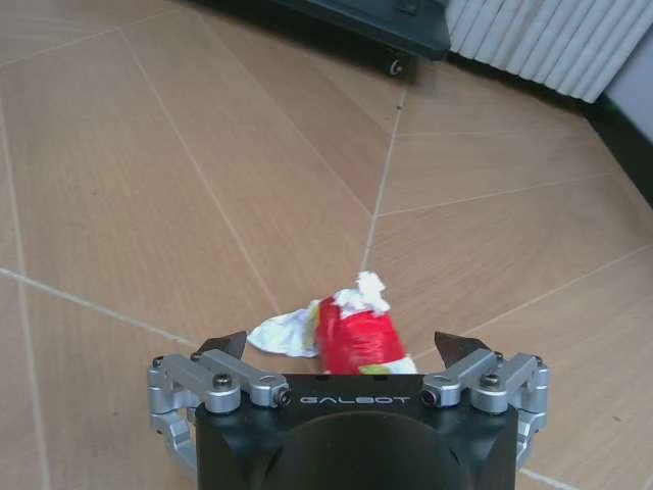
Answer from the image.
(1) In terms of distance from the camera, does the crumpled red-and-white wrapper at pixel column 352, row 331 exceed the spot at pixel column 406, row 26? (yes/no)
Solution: No
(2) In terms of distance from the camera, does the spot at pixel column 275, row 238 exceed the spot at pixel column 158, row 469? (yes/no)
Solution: Yes
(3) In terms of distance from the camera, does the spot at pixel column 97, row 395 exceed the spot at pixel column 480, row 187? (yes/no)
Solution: No
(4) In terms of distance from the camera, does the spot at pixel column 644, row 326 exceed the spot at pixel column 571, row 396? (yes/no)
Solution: Yes
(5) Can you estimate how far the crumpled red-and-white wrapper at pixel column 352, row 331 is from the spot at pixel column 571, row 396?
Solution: Roughly 20.4 cm
